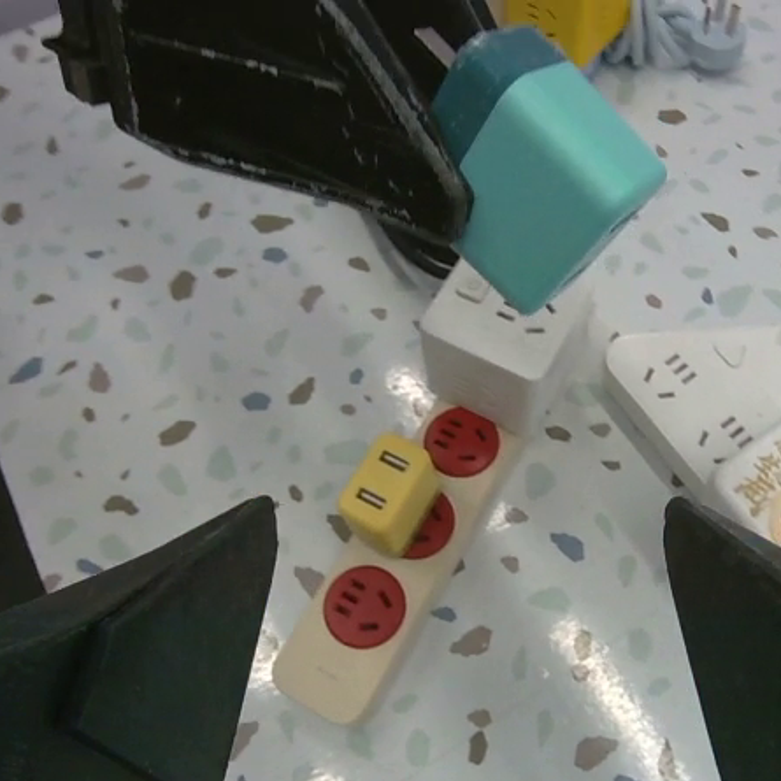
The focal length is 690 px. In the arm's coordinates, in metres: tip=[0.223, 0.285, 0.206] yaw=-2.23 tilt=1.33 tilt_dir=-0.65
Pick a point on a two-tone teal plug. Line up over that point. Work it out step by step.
Two-tone teal plug: pixel (557, 171)
Spot straight below the gripper: (482, 651)
Offset right in the picture: about 0.018 m
Offset up in the picture: about 0.052 m
Picture right, in the arm's axes = (cos(yaw), sin(yaw)) = (cos(-2.23), sin(-2.23)) = (-0.612, -0.790)
Picture up, in the arm's axes = (-sin(yaw), cos(yaw)) = (0.790, -0.612)
Move = offset right * picture right + offset up * picture up = 0.018 * (-0.612, -0.790) + 0.052 * (0.790, -0.612) = (0.030, -0.046) m
Target = tip + move = (0.223, 0.285) + (0.030, -0.046) = (0.253, 0.239) m
Length of the move = sqrt(0.030^2 + (-0.046)^2) = 0.055 m
Already lined up (within 0.02 m)? 0.055 >= 0.02, so no
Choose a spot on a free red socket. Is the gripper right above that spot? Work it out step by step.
Free red socket: pixel (365, 601)
Spot straight below the gripper: (482, 651)
Offset right in the picture: about -0.051 m
Offset up in the picture: about 0.016 m
Picture right, in the arm's axes = (cos(yaw), sin(yaw)) = (cos(-2.23), sin(-2.23)) = (-0.612, -0.790)
Picture up, in the arm's axes = (-sin(yaw), cos(yaw)) = (0.790, -0.612)
Move = offset right * picture right + offset up * picture up = -0.051 * (-0.612, -0.790) + 0.016 * (0.790, -0.612) = (0.044, 0.030) m
Target = tip + move = (0.223, 0.285) + (0.044, 0.030) = (0.267, 0.315) m
Length of the move = sqrt(0.044^2 + 0.030^2) = 0.053 m
Lined up (within 0.02 m)? 0.053 >= 0.02, so no
